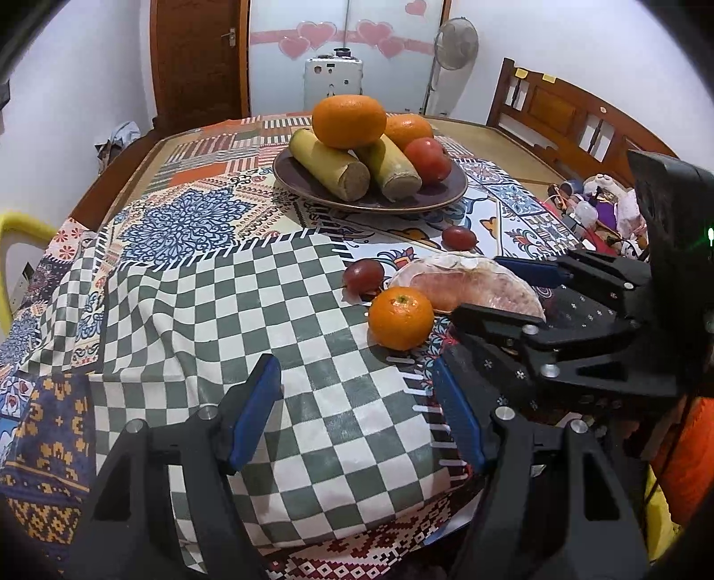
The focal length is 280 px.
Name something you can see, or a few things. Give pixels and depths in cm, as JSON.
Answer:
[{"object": "tablecloth", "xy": [290, 339], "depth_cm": 14.4}]

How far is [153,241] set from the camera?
0.635ft

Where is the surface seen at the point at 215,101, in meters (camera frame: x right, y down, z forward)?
(-1.299, -1.707, 1.830)

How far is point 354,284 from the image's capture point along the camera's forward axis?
0.16 metres

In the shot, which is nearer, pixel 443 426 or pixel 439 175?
pixel 443 426

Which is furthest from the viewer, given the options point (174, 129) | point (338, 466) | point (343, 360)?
point (174, 129)

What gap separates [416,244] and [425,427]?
13.4 centimetres

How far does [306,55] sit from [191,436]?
7.195 feet

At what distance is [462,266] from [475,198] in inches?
6.40

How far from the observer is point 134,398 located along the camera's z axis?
104 mm

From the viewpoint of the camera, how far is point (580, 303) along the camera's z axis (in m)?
0.18

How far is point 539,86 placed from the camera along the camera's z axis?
0.93 m

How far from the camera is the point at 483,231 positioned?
22.7 centimetres

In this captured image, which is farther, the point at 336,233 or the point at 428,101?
the point at 428,101

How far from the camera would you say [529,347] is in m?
0.10

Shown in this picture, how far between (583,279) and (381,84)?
223.8cm

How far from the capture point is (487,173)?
333mm

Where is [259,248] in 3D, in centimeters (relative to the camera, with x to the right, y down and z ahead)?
(-7.3, -2.9, 19.3)
